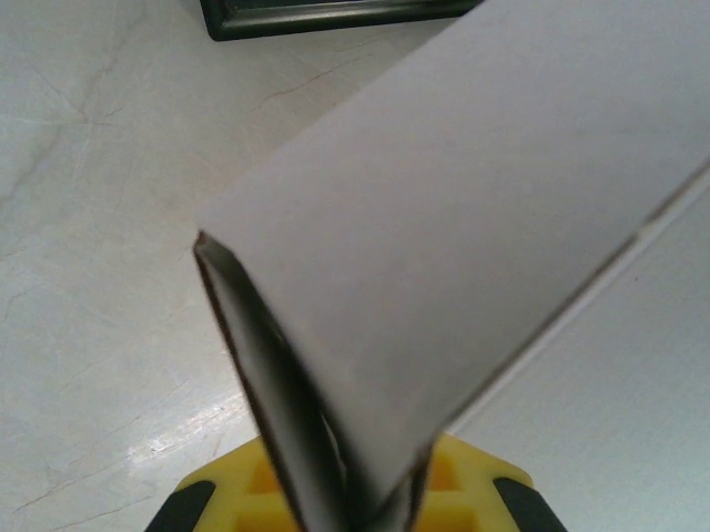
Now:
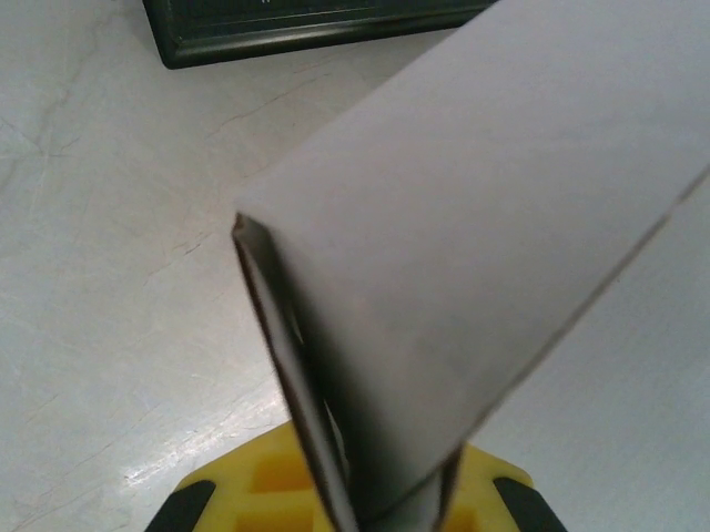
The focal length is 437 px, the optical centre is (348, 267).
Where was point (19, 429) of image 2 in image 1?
[53, 396]
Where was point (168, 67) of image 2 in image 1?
[214, 38]
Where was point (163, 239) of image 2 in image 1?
[200, 214]
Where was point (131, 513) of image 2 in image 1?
[157, 485]
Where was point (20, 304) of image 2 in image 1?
[59, 272]
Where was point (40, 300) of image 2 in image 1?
[78, 270]
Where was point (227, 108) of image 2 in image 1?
[270, 83]
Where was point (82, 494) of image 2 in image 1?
[111, 464]
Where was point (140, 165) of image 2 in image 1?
[181, 138]
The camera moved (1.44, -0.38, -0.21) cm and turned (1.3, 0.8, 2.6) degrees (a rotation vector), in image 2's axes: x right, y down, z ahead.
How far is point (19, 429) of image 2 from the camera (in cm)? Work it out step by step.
In image 1: (53, 396)
Lens distortion: small
Corrected for the turn = (53, 396) rotated by (-1.3, -0.8, -2.6) degrees = (48, 422)
Disparity in x = 48 - 19 = 29 px
Pixels from centre = 48 - 348 = -300 px
Depth = (focal length * move right - pixels from centre * move ahead) / disparity = (437 * 1.44 - (-300) * (-0.21)) / 29 = (629.28 - 63) / 29 = 566.28 / 29 = 19.5 cm
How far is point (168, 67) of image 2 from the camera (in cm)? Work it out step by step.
In image 1: (214, 38)
Lens distortion: small
Corrected for the turn = (214, 38) rotated by (-1.3, -0.8, -2.6) degrees = (199, 56)
Disparity in x = 199 - 168 = 31 px
Pixels from centre = 199 - 348 = -149 px
Depth = (focal length * move right - pixels from centre * move ahead) / disparity = (437 * 1.44 - (-149) * (-0.21)) / 31 = (629.28 - 31.29) / 31 = 597.99 / 31 = 19.3 cm
